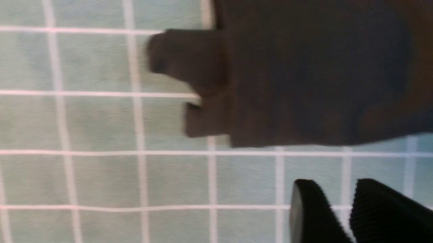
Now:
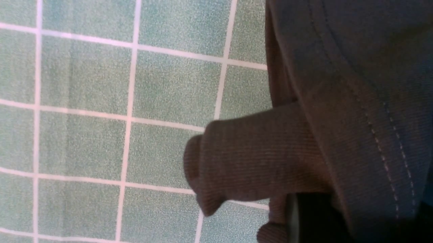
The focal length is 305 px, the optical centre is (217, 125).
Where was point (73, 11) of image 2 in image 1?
out of view
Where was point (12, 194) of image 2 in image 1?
out of view
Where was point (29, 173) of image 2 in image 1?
out of view
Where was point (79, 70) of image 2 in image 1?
out of view
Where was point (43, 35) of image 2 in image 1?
out of view
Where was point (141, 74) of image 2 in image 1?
out of view
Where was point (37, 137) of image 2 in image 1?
out of view
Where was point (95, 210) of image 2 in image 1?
out of view
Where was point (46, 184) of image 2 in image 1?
out of view
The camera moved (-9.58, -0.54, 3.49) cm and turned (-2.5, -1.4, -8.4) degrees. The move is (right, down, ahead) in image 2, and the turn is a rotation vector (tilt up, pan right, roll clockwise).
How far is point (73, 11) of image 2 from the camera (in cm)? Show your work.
In image 1: out of view, so can't triangulate
Estimated depth: about 15.4 cm
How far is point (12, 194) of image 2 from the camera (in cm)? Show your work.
In image 1: out of view, so can't triangulate
Estimated depth: about 17.6 cm
